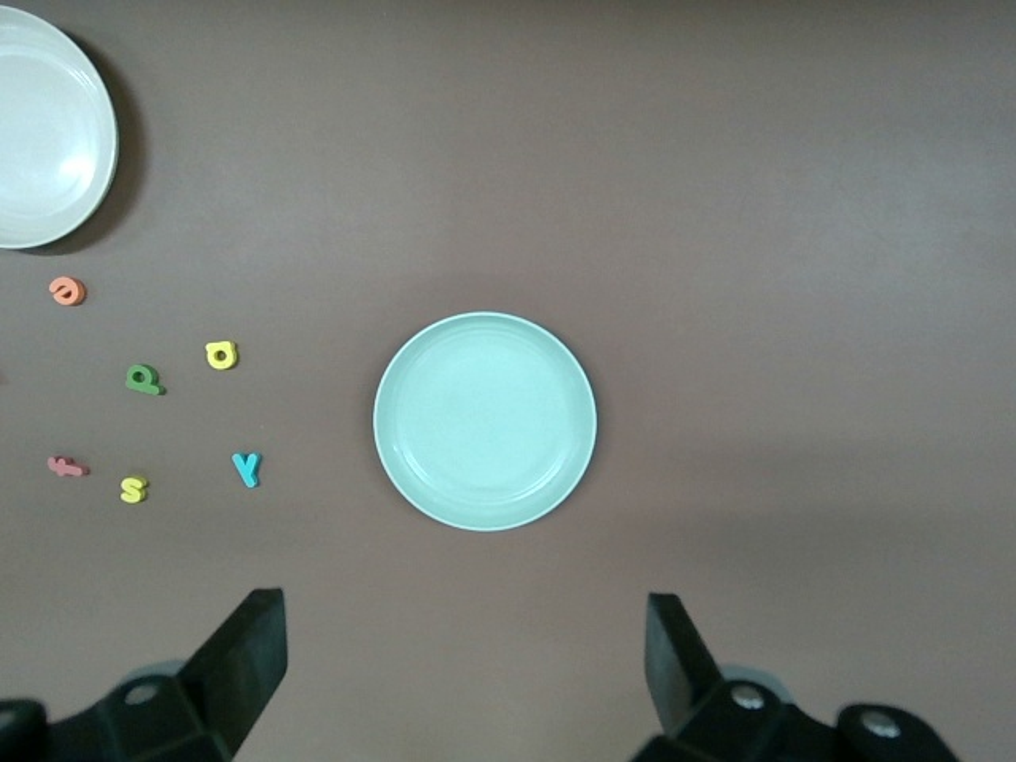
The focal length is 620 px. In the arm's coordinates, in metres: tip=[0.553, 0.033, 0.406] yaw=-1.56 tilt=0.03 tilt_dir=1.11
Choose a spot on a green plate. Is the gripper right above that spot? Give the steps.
Green plate: pixel (484, 408)
Where the gripper would land: (509, 403)
Offset right in the picture ≈ -0.023 m
Offset up in the picture ≈ -0.005 m
Picture right, in the arm's axes = (cos(yaw), sin(yaw)) = (cos(-1.56), sin(-1.56)) = (0.011, -1.000)
Picture up, in the arm's axes = (-sin(yaw), cos(yaw)) = (1.000, 0.011)
Move = offset right * picture right + offset up * picture up = -0.023 * (0.011, -1.000) + (-0.005) * (1.000, 0.011) = (-0.005, 0.023) m
Goal = tip + move = (0.553, 0.033) + (-0.005, 0.023) = (0.548, 0.056) m
Length of the move = sqrt((-0.005)^2 + 0.023^2) = 0.024 m
Lined up (within 0.02 m)? 0.024 >= 0.02, so no
